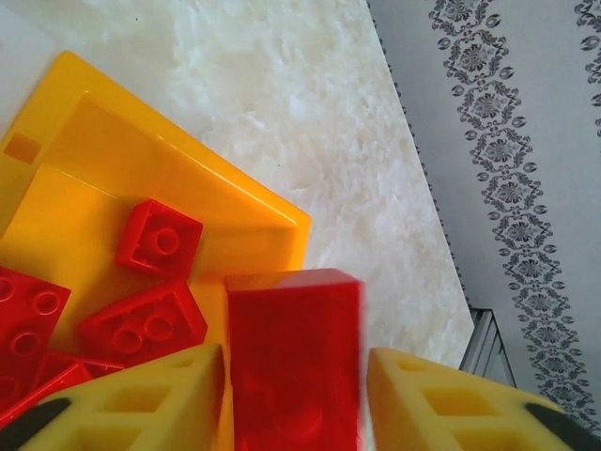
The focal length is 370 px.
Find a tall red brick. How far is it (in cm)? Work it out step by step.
Location: (296, 366)
Opposite edges: (230, 359), (361, 359)
Size in pixels = 361 − 230 = 131 px
True size ≈ 2.8 cm
Distance from the camera = focal length × true size / size in pixels = 370 × 2.8 / 131 = 7.9 cm
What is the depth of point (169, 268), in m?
0.183
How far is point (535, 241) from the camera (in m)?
0.492
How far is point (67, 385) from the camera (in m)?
0.139
